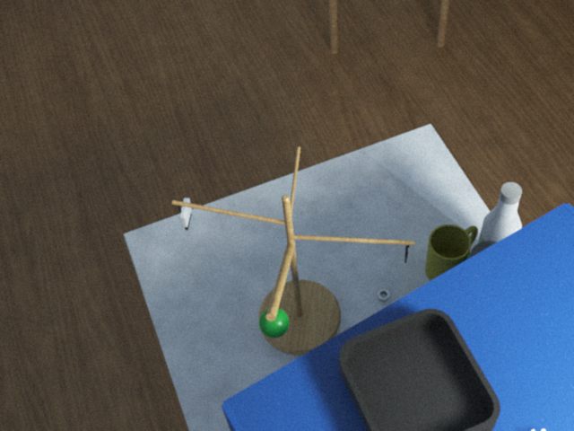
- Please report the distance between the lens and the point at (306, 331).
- 1.34 metres
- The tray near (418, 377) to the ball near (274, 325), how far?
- 0.20 metres
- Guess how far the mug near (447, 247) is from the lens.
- 1.40 metres
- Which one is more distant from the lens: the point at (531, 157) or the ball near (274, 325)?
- The point at (531, 157)
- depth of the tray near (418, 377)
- 0.94 metres
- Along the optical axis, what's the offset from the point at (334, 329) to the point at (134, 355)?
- 0.95 metres
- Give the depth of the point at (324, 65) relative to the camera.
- 2.88 metres
